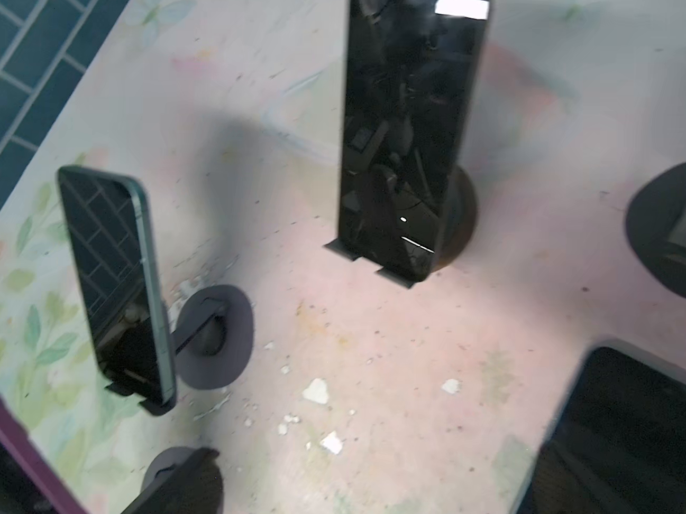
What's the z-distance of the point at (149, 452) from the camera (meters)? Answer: 0.318
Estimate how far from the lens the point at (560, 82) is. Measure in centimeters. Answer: 26.2
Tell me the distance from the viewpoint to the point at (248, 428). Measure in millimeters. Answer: 289
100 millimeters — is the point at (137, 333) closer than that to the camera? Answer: nope
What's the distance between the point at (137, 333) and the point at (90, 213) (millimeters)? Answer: 74
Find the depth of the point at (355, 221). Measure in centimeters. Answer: 23.4
